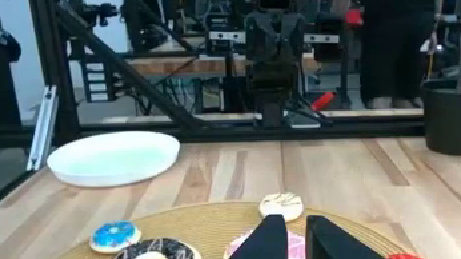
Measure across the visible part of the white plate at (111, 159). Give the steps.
True size ≈ 18.2 cm
Opposite edges: (49, 167), (177, 151)
Apparent size = √((177 - 49)² + (167 - 151)²) = 129 px
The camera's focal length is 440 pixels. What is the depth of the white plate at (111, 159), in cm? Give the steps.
Distance = focal length × true size / apparent size = 440 × 18.2 / 129 = 62.1 cm
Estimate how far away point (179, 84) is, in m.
1.736
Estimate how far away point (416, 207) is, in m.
0.508
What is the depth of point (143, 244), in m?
0.374
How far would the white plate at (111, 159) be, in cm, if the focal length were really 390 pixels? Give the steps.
Distance = focal length × true size / apparent size = 390 × 18.2 / 129 = 55.0 cm
